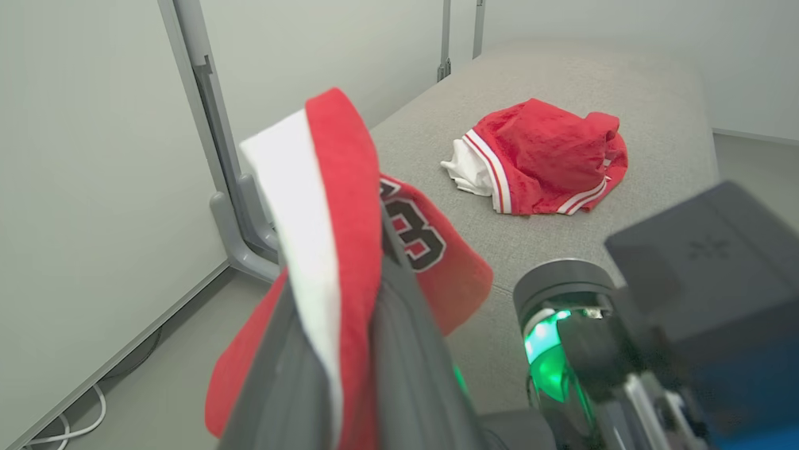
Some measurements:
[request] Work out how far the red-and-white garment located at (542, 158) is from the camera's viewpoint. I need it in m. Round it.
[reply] Looks like 0.45 m.
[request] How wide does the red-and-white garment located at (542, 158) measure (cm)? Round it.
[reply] About 14 cm across.
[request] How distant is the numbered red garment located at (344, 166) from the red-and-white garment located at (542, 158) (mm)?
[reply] Roughly 427 mm in a straight line.
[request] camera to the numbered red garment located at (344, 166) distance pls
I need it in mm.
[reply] It's 81 mm away.
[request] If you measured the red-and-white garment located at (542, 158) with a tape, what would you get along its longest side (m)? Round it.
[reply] My estimate is 0.23 m.
